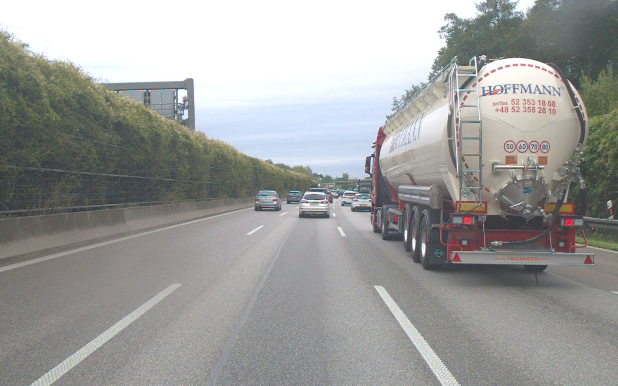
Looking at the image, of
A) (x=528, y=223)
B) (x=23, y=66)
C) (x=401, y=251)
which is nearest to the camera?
(x=528, y=223)

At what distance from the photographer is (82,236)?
57.3 ft

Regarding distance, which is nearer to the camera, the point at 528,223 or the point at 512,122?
the point at 512,122

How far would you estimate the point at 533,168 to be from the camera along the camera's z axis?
9.59m

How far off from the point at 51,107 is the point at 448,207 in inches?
408

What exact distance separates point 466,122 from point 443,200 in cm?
179

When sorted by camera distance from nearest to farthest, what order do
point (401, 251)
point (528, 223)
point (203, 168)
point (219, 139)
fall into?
point (528, 223) → point (401, 251) → point (203, 168) → point (219, 139)

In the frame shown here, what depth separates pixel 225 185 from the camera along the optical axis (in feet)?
157

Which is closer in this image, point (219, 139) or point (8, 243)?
point (8, 243)

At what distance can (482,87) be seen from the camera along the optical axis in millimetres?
9870

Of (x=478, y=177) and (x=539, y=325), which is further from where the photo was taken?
(x=478, y=177)

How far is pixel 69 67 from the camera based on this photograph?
1952 centimetres

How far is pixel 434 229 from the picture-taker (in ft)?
40.5

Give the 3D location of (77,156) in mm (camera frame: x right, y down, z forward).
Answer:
(-7025, -1071, 19629)

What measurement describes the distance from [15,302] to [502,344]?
6285mm

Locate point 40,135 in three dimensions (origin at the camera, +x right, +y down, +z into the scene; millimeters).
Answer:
(-6641, -1361, 15965)

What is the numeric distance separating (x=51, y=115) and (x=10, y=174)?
85.8 inches

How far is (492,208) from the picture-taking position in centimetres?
1011

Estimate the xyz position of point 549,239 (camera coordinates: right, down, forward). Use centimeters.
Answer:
(390, 72, 1029)

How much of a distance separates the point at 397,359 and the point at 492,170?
15.9 ft

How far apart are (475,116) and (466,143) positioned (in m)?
0.43

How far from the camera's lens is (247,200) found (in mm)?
56419

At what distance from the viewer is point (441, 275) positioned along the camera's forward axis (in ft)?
39.0
